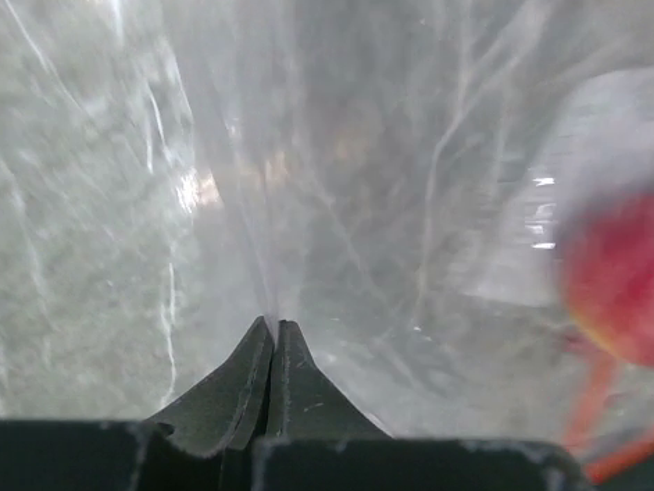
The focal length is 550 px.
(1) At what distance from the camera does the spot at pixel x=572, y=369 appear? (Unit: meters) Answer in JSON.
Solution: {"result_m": 0.319}
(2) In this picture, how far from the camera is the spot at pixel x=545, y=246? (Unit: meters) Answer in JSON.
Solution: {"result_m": 0.280}
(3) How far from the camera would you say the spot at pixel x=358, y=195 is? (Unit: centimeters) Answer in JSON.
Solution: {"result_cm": 26.2}
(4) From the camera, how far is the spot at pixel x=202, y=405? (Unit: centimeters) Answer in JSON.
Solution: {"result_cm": 8.5}
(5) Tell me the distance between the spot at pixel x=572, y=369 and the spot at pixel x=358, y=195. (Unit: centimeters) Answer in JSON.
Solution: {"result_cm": 16.9}
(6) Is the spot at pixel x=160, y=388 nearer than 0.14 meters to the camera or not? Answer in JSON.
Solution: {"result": false}
